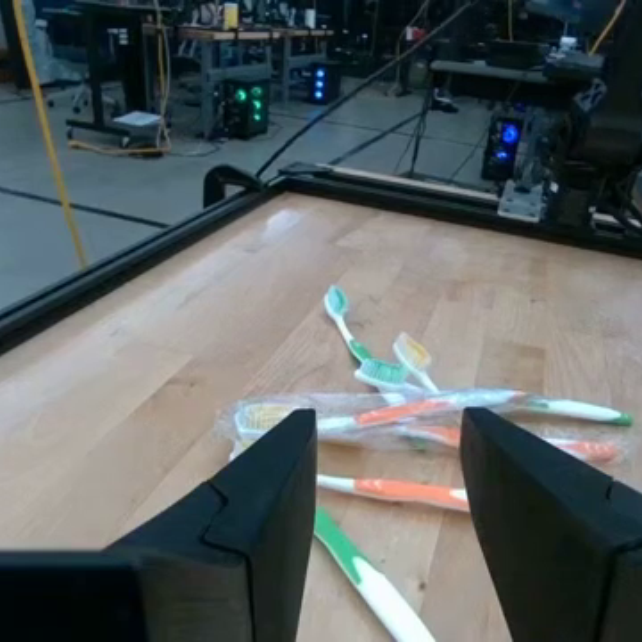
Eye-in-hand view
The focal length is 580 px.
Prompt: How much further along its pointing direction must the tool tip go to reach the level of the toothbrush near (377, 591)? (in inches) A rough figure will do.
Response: 4 in

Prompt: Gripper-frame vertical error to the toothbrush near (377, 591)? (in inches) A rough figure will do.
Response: 5 in down

